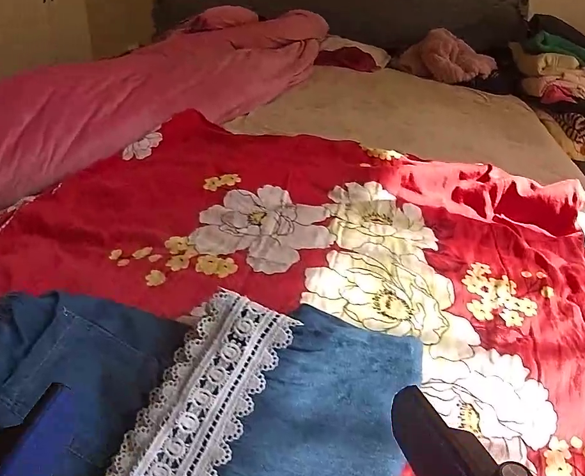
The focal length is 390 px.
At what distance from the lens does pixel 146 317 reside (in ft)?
1.01

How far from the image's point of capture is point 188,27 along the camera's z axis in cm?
125.2

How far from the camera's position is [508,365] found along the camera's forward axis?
0.959 feet

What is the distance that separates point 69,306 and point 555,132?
171.0 centimetres

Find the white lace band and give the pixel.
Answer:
[200,423]

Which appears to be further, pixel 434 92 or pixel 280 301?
pixel 434 92

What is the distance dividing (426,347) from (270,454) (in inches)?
6.57

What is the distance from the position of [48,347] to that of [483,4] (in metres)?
2.19

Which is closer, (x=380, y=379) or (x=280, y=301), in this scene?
(x=380, y=379)

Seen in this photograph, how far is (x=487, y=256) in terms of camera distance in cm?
44.3

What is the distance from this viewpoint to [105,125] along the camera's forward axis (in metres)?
0.64

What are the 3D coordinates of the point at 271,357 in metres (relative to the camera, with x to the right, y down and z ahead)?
(-0.014, 0.086, 0.275)

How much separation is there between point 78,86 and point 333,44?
1.40 meters

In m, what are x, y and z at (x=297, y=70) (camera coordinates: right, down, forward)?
(0.034, -0.599, 1.317)

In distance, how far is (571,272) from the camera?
0.40 m

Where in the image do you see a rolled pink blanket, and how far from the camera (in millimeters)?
(59, 129), 580 millimeters

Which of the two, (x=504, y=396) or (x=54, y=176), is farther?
(x=54, y=176)

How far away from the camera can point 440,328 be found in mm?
340

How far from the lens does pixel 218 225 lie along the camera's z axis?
45.9 cm
